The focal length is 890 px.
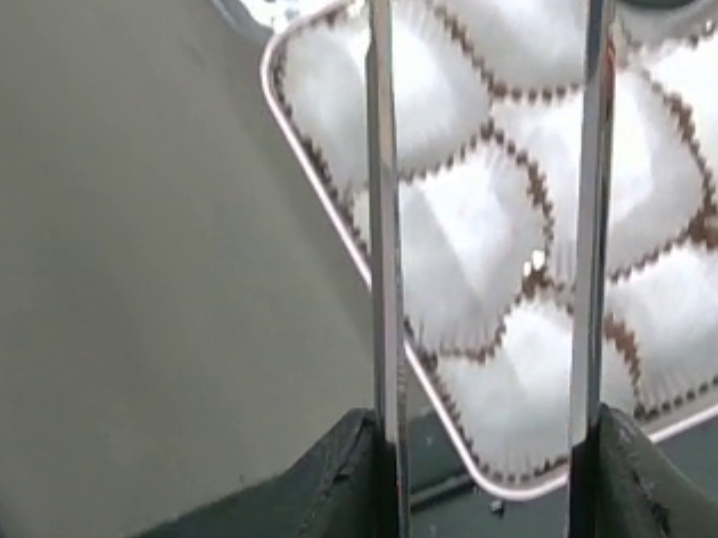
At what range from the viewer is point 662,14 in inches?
12.04

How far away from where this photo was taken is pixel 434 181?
0.326 metres

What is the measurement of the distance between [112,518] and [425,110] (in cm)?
22.0

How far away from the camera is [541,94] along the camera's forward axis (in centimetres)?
31.1

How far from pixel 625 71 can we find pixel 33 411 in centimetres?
27.5

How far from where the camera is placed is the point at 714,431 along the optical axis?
13.65 inches

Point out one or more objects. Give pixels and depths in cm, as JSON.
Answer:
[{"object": "crinkled paper cup", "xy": [710, 74], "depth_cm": 30.1}]

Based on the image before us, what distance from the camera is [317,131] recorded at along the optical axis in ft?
1.050

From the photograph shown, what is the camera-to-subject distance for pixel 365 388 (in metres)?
0.368

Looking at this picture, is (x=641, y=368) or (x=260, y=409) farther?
(x=260, y=409)

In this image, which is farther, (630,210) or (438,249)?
(438,249)

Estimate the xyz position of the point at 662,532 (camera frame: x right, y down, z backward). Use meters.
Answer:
(0.031, 0.027, -0.088)

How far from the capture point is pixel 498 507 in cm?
36.4

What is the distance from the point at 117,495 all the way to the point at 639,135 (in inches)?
10.26

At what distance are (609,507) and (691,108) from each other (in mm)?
229

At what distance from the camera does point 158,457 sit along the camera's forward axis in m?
0.385

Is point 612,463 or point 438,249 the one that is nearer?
point 612,463

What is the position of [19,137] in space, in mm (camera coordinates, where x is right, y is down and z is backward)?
(-132, -51, -372)
